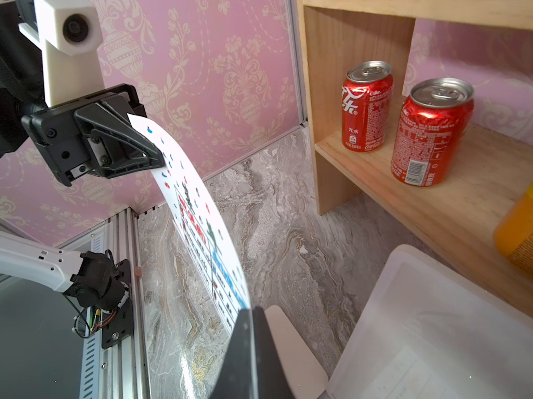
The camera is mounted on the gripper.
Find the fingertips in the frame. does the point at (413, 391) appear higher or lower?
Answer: lower
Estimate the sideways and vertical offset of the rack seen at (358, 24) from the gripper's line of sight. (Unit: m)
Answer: 0.155 right; 0.140 up
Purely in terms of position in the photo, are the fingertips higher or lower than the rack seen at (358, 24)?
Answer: lower
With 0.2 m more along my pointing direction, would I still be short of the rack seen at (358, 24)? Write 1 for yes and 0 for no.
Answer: 1
